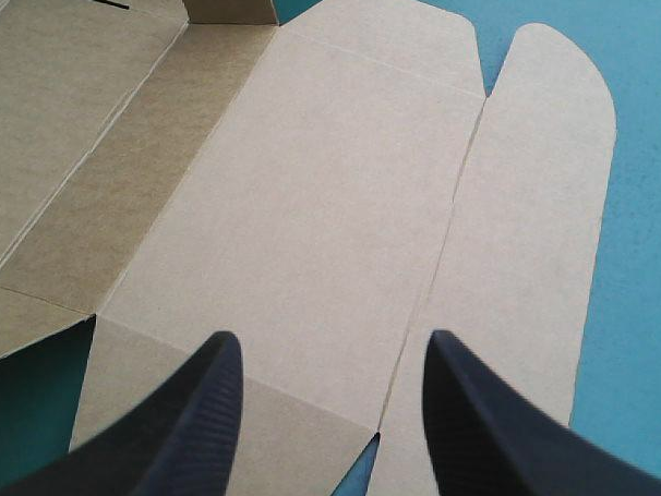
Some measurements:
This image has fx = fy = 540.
The point at (385, 55) has a depth from the camera of 46.3 cm.
Looking through the camera, the point at (191, 104) is about 43.3 cm away.
From the lens, the point at (211, 434) is about 9.7 cm away.
The camera depth at the point at (412, 280) is 35.8 cm.
Taking depth into account, the point at (195, 259) and the point at (293, 261) are 6.6 cm apart.
Measured in 3D, the distance from the point at (412, 280) to the point at (385, 55) is 21.6 cm.
